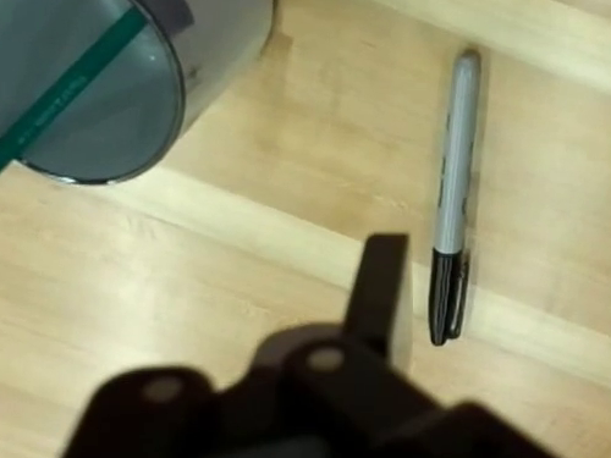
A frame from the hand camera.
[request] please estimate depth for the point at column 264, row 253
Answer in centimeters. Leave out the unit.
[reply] 41.1
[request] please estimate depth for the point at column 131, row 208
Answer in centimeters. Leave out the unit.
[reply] 41.9
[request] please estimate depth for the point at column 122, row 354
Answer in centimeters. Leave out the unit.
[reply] 46.7
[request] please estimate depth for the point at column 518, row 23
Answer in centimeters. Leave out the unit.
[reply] 32.4
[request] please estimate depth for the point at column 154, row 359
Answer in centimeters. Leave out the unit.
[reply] 46.2
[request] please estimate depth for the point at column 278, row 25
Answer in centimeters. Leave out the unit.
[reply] 35.5
